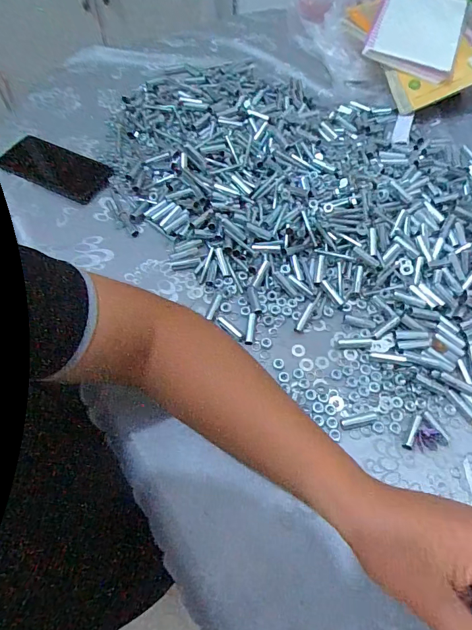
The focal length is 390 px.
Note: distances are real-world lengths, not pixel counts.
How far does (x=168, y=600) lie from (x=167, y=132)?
1.003 m

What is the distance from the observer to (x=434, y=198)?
1.845ft

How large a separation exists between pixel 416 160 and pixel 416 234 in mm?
148

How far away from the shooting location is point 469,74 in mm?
675

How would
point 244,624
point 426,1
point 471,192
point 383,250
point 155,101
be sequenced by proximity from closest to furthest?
point 244,624 → point 383,250 → point 471,192 → point 155,101 → point 426,1

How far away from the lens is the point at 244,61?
756 millimetres

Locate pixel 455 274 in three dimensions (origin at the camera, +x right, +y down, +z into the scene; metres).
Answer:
(0.290, -0.053, 0.515)

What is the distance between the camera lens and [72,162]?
0.609 meters

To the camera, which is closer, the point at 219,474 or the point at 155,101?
the point at 219,474

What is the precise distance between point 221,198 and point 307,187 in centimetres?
12.2

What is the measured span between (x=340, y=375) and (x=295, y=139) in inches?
14.84

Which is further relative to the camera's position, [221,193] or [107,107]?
[107,107]

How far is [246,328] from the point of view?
1.579 feet

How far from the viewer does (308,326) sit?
1.599ft

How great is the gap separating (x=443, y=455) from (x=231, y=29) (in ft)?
2.894

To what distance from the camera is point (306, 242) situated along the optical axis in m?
0.529

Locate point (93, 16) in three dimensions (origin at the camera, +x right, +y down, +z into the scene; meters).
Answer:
(-0.418, -0.880, 1.181)

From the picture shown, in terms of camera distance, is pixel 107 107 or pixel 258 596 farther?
pixel 107 107

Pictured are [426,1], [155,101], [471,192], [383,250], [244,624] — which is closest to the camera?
[244,624]

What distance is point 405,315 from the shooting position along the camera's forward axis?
18.92 inches

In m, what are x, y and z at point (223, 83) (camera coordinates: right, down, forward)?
(-0.022, -0.403, 0.693)

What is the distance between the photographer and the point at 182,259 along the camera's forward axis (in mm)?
523

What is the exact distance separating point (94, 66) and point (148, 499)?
0.742 meters
